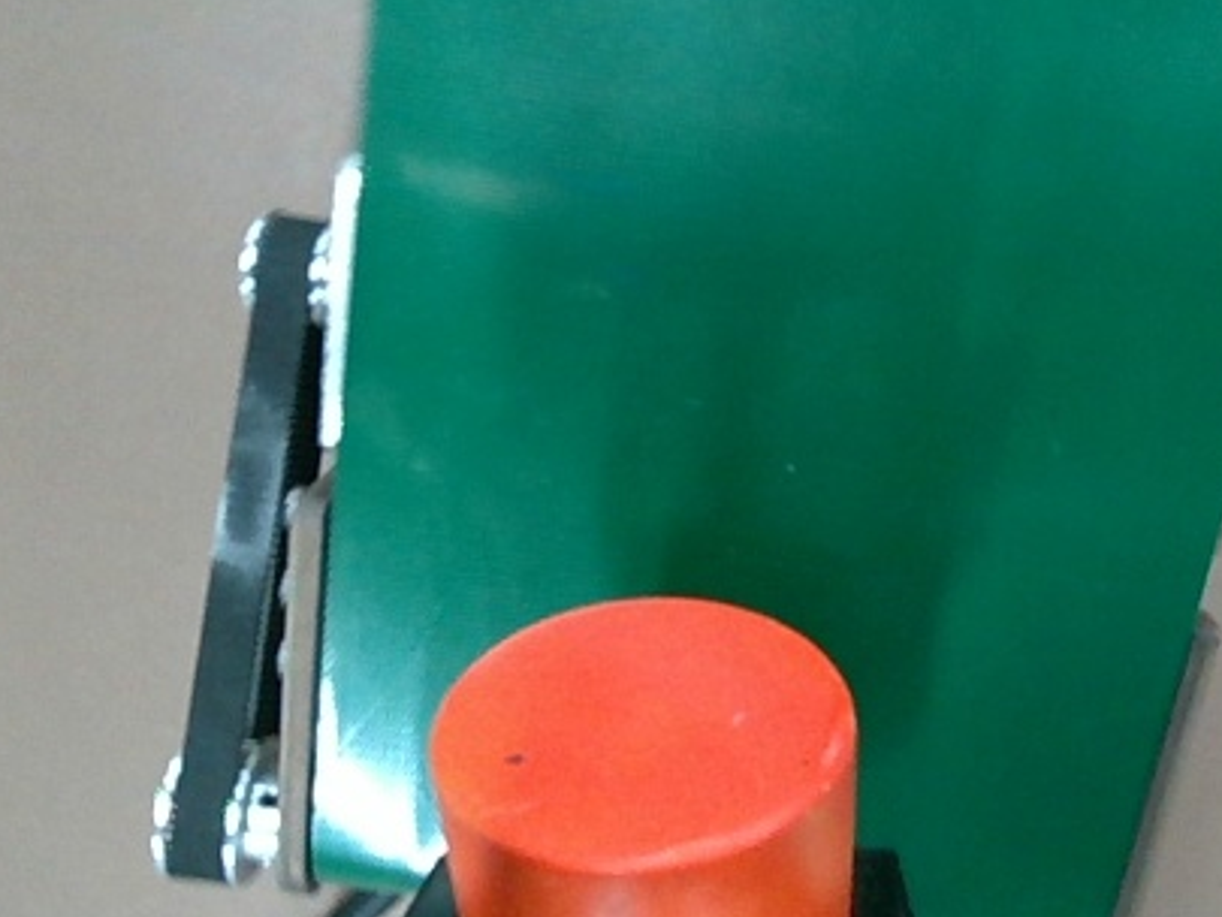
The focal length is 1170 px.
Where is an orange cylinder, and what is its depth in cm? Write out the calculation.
Position in the image: (644, 821)
Edges: (454, 889), (852, 889)
Span in pixels = 852 - 454 = 398 px
Physical span: about 4.3 cm
Distance from the camera = focal length * physical span / span in pixels = 1170 * 4.3 / 398 = 12.6 cm
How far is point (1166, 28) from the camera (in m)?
0.174
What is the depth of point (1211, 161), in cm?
17.9
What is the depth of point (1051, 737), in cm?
20.8
